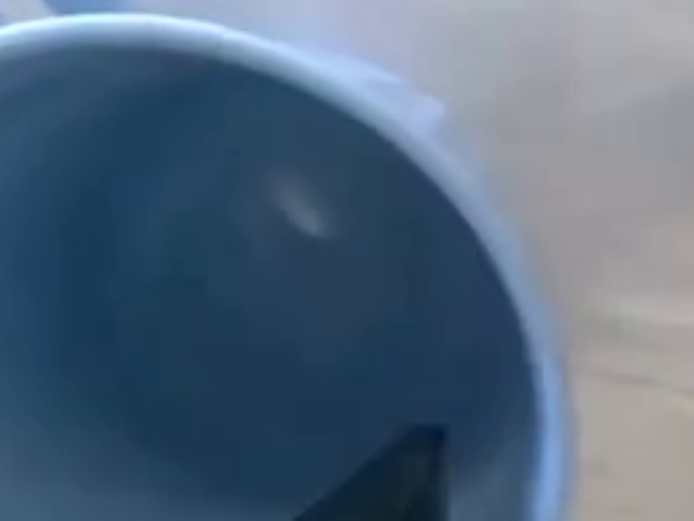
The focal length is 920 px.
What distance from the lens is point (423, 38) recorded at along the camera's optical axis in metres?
0.18

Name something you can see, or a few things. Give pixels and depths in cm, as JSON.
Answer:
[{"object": "pale blue mug", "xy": [137, 341], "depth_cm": 16.7}]

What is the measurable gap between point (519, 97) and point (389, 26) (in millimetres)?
28

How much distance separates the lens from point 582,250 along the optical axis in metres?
0.18

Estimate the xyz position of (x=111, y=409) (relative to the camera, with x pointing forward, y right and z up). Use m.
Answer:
(0.156, -0.037, -0.024)

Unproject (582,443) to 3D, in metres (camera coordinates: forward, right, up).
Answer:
(0.188, 0.050, -0.039)

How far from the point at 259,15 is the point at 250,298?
0.05 meters

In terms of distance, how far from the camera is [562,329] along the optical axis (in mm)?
184

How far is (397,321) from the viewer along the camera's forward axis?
0.570 feet

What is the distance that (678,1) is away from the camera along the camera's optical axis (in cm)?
16.8

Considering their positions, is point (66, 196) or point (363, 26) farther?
point (363, 26)

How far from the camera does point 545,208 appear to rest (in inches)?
7.09

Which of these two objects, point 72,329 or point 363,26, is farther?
point 363,26

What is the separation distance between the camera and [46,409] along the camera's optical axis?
5.64 inches

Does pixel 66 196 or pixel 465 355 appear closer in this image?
pixel 66 196

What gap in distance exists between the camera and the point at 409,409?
17.3 cm
